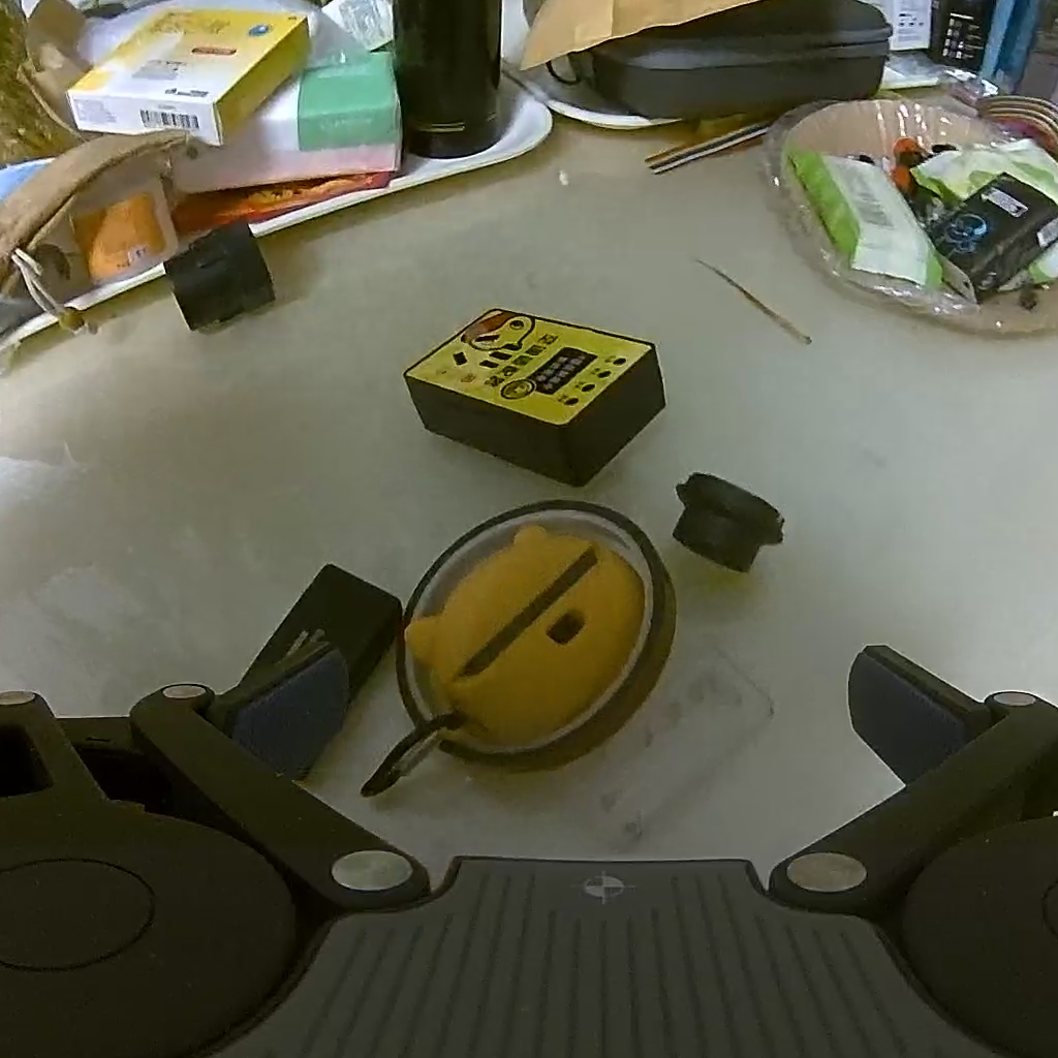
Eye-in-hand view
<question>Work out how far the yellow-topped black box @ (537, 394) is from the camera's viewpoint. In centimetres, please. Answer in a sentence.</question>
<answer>The yellow-topped black box @ (537, 394) has a depth from the camera of 26.4 centimetres.</answer>
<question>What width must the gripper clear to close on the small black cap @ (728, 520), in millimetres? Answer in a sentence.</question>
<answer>The small black cap @ (728, 520) measures 34 millimetres across.</answer>
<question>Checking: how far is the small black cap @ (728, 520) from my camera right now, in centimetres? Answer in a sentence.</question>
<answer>Relative to the camera, the small black cap @ (728, 520) sits at a depth of 25.3 centimetres.</answer>
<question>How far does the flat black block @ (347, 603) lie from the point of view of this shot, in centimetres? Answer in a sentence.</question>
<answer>The estimated depth of the flat black block @ (347, 603) from the camera is 24.2 centimetres.</answer>
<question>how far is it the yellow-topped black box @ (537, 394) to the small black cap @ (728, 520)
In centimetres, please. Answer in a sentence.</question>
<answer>A straight line from the yellow-topped black box @ (537, 394) to the small black cap @ (728, 520) would be 7.7 centimetres long.</answer>
